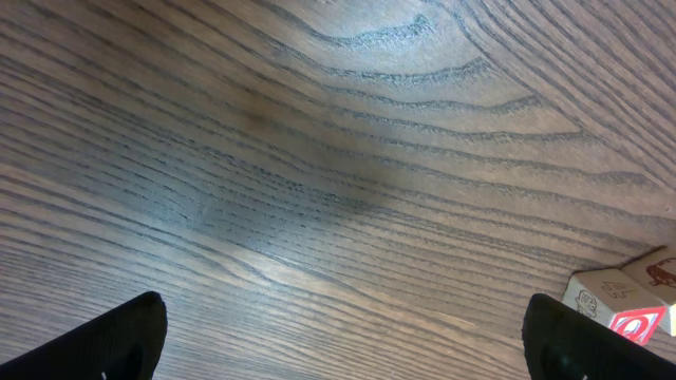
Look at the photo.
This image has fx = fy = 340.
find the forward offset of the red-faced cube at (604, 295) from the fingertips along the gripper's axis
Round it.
around 0.07 metres
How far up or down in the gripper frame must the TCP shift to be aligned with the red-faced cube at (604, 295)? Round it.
down by 0.06 metres
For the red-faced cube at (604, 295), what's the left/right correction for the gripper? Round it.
right by 0.14 metres
